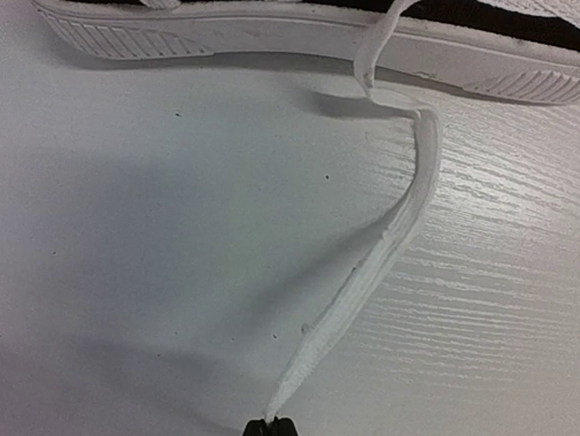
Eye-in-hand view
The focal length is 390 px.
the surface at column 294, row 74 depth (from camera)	12.6 centimeters
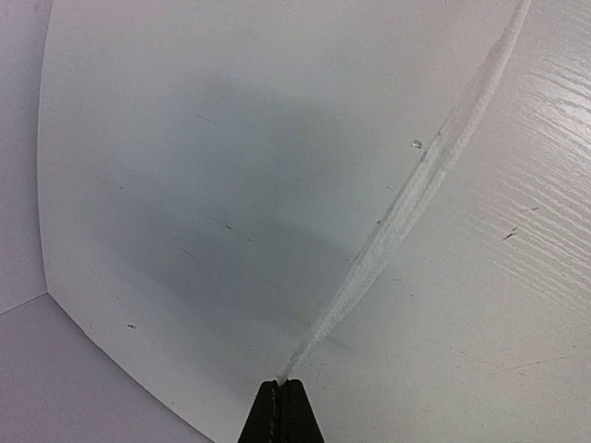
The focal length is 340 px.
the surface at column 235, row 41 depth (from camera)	17.4 centimeters
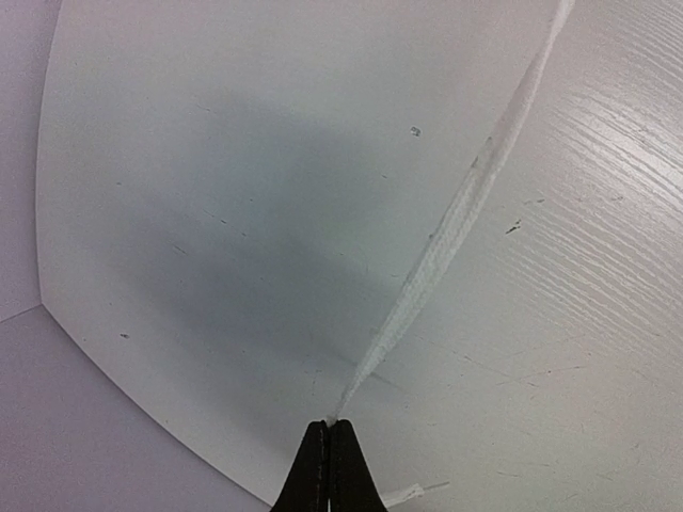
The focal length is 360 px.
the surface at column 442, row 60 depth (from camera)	14.1 centimeters
